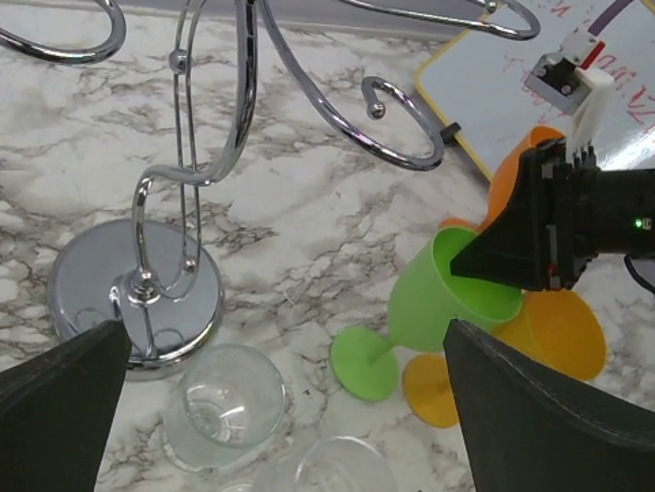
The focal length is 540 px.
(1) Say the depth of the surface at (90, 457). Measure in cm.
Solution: About 12.0 cm from the camera.
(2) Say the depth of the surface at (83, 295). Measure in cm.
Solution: About 41.6 cm from the camera.
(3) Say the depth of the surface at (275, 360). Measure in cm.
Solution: About 47.8 cm from the camera.
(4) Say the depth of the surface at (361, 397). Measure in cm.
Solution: About 49.1 cm from the camera.
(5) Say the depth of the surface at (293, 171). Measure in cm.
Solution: About 61.4 cm from the camera.
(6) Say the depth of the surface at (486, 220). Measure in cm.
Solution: About 62.1 cm from the camera.
